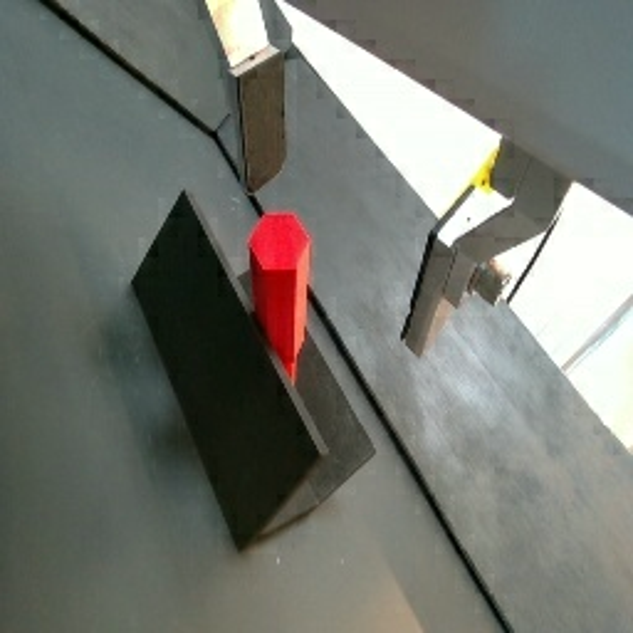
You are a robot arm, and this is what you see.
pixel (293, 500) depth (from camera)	18.6cm
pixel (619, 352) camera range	135.8cm
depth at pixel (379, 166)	51.6cm
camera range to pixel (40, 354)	13.8cm
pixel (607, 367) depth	137.9cm
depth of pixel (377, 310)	41.7cm
